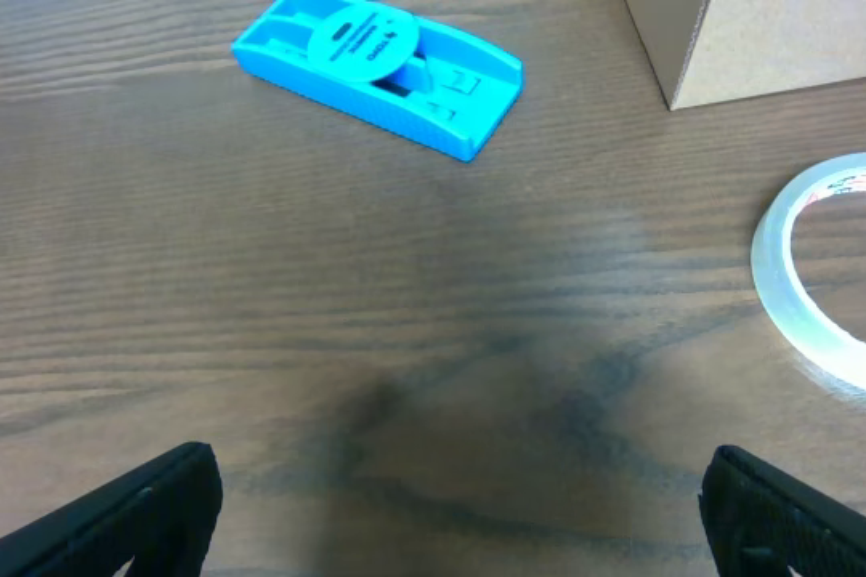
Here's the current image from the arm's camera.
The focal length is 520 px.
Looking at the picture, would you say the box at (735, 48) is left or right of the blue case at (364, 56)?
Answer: Right
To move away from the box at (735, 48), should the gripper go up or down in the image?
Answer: Down
